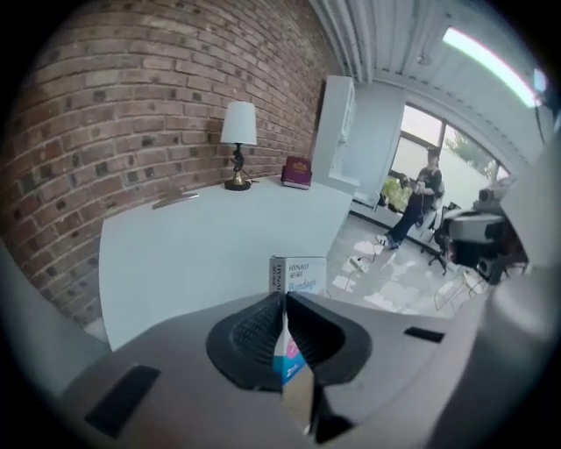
The depth of the lamp at (238, 140) is 45.3 cm.
Measured from the camera, pixel (273, 154) is 92.0 cm away.
The real-world distance between the lamp at (238, 140) and pixel (317, 238) is approximately 46.8 cm.
Judging by eye, pixel (190, 149) is 44.0 cm from the camera.
The estimated depth of pixel (163, 230) from the camera is 28.3 cm.
From where the picture was taken, pixel (305, 231) is about 39.6 cm away.
The camera depth at pixel (205, 244) is 28.0 cm.
